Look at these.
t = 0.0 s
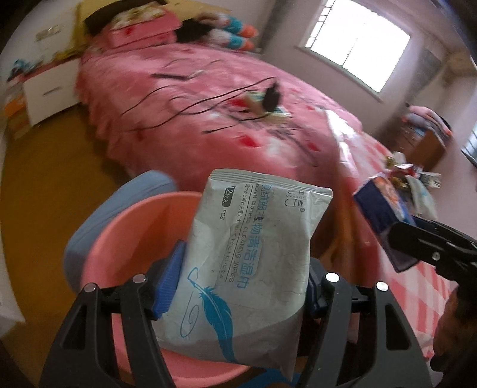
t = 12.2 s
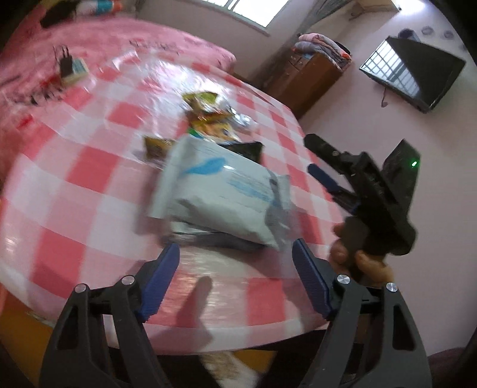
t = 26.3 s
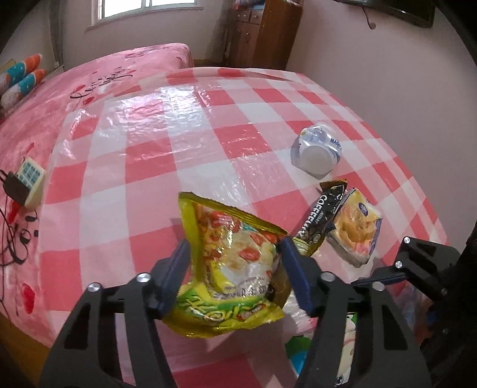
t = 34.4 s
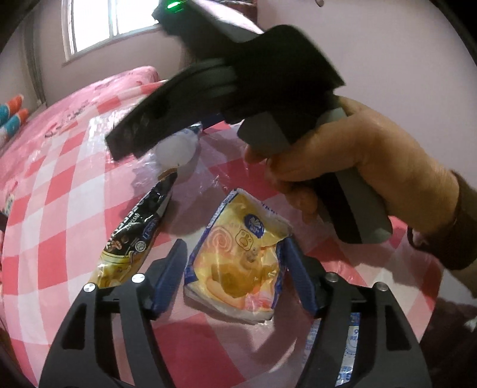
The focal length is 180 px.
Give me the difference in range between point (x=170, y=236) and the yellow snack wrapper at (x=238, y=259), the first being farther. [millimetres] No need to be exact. 32 millimeters.
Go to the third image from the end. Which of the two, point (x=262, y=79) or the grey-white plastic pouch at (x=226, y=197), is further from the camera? Point (x=262, y=79).
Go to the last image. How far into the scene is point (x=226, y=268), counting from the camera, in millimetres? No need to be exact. 95 millimeters.
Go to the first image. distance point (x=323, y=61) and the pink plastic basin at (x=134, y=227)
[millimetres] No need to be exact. 2979 millimeters.
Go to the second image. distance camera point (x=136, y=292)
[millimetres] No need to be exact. 66 millimeters.
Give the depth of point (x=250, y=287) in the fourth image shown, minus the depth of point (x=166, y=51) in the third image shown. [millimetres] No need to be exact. -692 millimeters.
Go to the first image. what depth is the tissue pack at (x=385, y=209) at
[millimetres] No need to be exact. 87 millimeters.
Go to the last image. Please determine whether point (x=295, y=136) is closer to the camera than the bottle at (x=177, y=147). Yes.
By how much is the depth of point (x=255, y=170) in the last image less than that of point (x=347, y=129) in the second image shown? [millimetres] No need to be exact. 756 millimeters.
